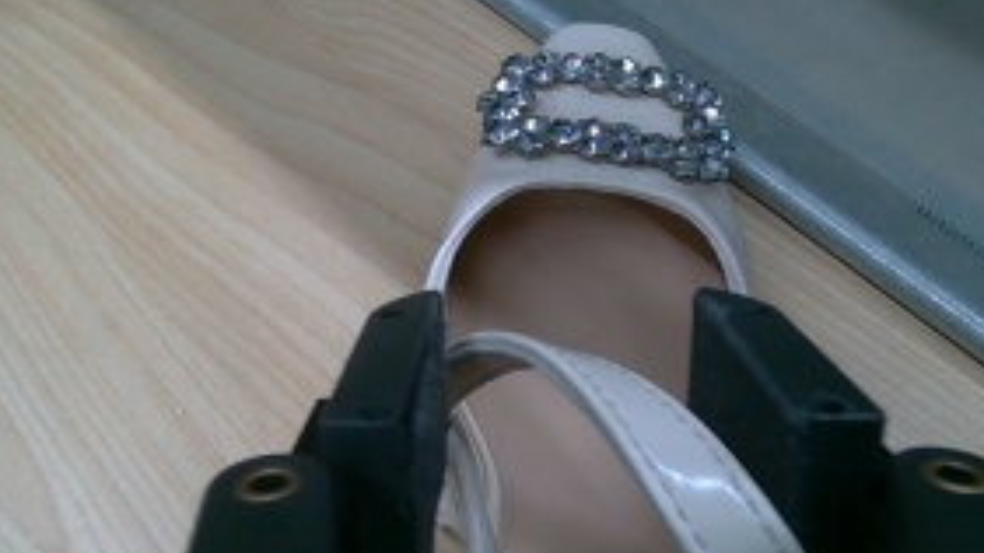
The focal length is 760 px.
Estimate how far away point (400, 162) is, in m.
0.217
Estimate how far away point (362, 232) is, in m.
0.208
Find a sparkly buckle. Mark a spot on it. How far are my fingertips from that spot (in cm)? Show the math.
Where the fingertips would meet: pixel (566, 341), depth: about 11.2 cm
Sparkly buckle: pixel (520, 131), depth: about 16.6 cm
Forward = object depth - fingertip depth = 16.6 - 11.2 = 5.4 cm
Right of the fingertips: about -0.6 cm
Down from the fingertips: about -4.3 cm
Total distance = sqrt(forward^2 + right^2 + down^2) = sqrt(5.4^2 + (-0.6)^2 + (-4.3)^2) = 6.9 cm
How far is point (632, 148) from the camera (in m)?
0.166
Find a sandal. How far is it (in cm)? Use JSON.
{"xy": [604, 491], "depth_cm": 17.8}
